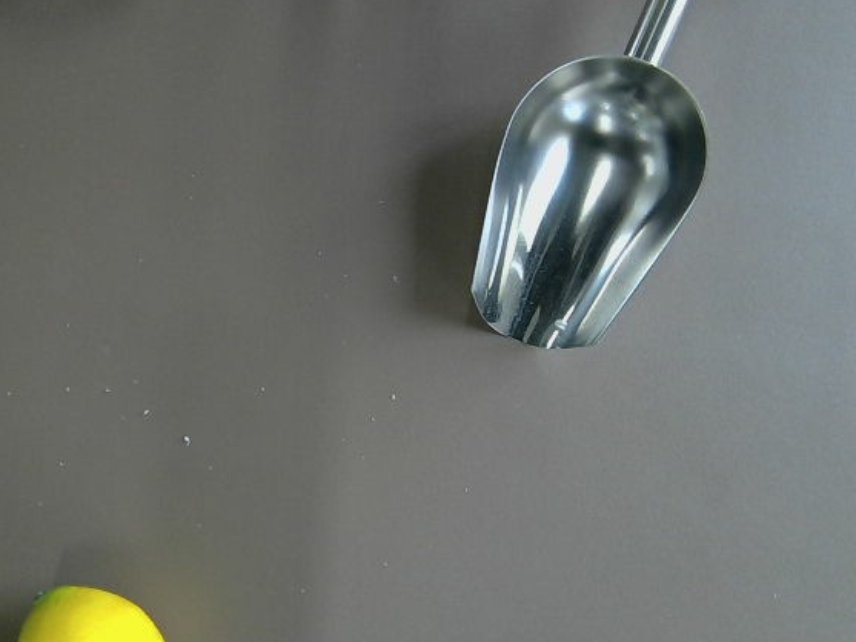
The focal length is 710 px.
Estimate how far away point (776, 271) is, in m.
0.373
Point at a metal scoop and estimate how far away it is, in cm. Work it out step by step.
Location: (601, 160)
Endpoints: (529, 93), (705, 163)
Apparent span = sqrt((705 - 529)**2 + (163 - 93)**2) = 189 px
Physical span ~ 8.9 cm
Depth = focal length * physical span / apparent span = 710 * 8.9 / 189 = 33.4 cm
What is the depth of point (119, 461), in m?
0.383
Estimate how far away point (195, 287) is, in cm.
38.8
